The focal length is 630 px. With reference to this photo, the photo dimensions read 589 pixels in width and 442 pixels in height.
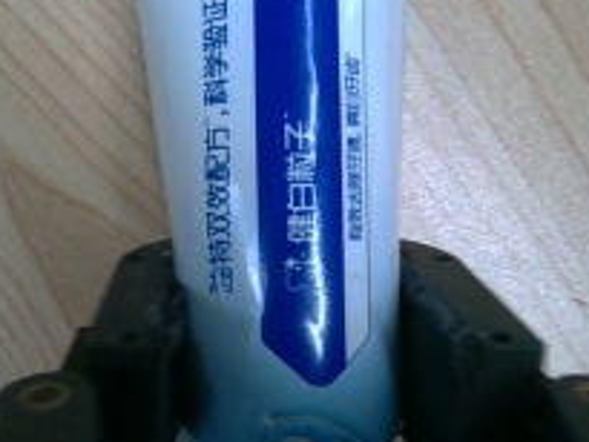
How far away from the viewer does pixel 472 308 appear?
7.7 cm

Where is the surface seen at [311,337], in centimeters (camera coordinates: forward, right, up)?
(7.3, 0.2, -1.4)

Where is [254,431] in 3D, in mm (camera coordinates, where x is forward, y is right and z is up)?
(74, -5, -25)

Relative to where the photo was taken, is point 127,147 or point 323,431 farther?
point 127,147

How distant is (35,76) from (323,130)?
0.064 metres

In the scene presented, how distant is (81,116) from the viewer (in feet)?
0.365

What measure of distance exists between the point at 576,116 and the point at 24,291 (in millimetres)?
106

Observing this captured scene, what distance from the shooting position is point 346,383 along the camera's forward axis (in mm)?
74

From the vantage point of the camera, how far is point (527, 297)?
0.393 feet

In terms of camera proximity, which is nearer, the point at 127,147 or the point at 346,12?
the point at 346,12

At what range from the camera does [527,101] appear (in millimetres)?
119

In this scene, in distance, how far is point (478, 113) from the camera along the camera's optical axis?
118mm

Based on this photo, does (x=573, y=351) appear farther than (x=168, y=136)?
Yes

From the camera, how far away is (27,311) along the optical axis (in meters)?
0.111

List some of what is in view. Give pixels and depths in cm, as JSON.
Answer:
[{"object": "tube", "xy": [283, 127], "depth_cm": 7.2}]

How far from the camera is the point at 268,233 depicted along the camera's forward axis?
73 millimetres

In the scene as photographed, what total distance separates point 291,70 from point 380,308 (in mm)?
30

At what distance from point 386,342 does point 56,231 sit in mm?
66
